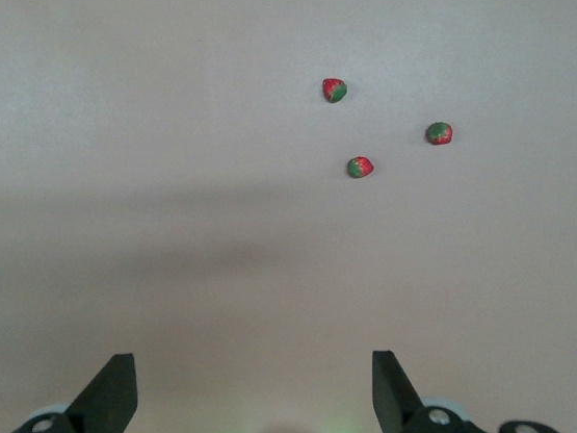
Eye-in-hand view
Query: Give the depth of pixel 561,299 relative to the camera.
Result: Depth: 64.3 centimetres.
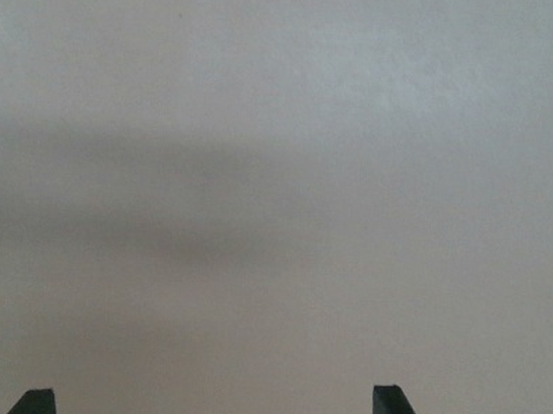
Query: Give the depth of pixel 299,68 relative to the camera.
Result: Depth: 52.0 centimetres.
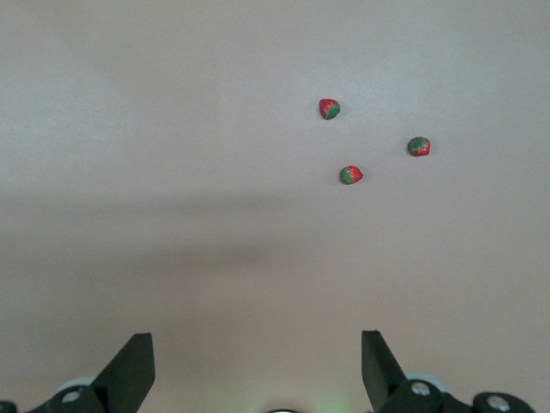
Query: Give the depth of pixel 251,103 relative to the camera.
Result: Depth: 61.2 centimetres.
